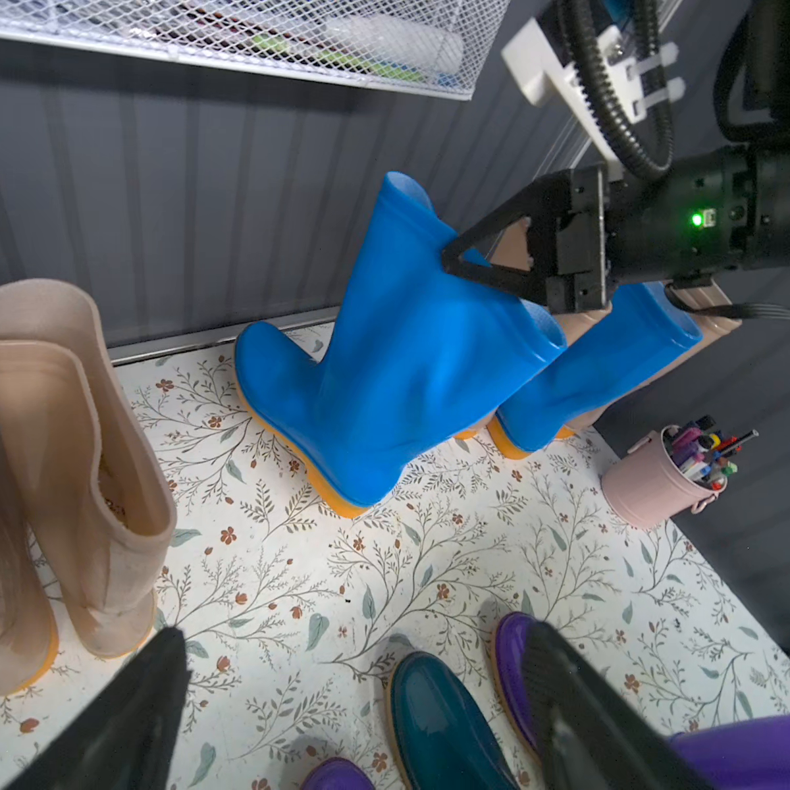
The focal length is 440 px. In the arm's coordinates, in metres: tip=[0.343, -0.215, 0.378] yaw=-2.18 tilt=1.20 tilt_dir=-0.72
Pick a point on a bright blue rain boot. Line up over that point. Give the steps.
Bright blue rain boot: at (438, 343)
Spot straight below the gripper: (224, 757)
Error right in the image: about 0.094 m
Error up in the image: about 0.214 m
Image right, in the arm's axes = (cos(yaw), sin(yaw)) = (cos(-2.18), sin(-2.18)) = (-0.572, -0.820)
Image up, in the arm's axes = (-sin(yaw), cos(yaw)) = (0.820, -0.572)
Move = error right * image right + error up * image up = 0.094 * (-0.572, -0.820) + 0.214 * (0.820, -0.572) = (0.122, -0.199) m
Goal = tip + move = (0.343, -0.215) + (0.122, -0.199) = (0.465, -0.414) m
Length of the move = sqrt(0.122^2 + (-0.199)^2) = 0.233 m
Lined up already (within 0.02 m)? 0.233 >= 0.02, so no
